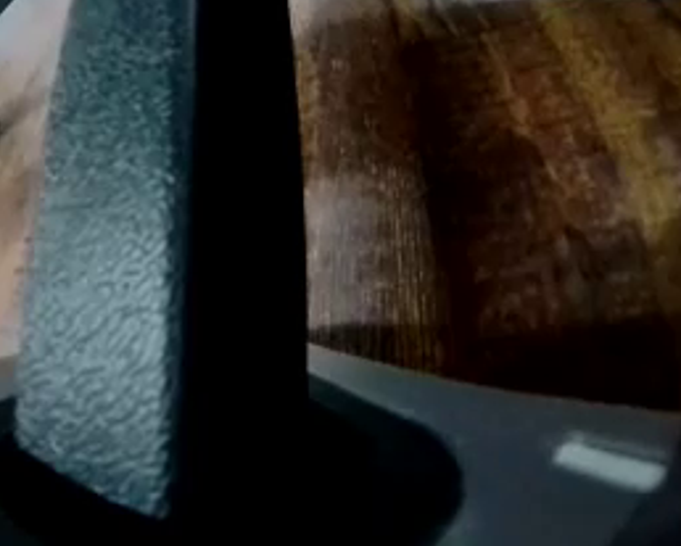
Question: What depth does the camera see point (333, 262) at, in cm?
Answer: 15

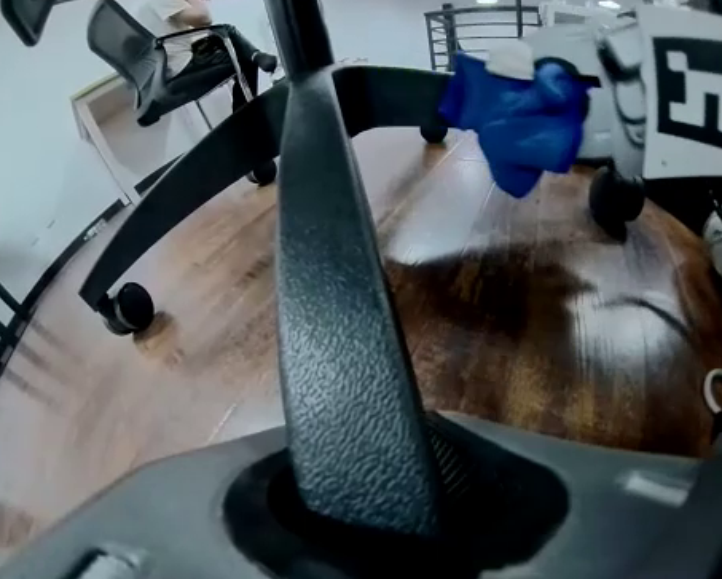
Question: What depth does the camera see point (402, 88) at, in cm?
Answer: 18

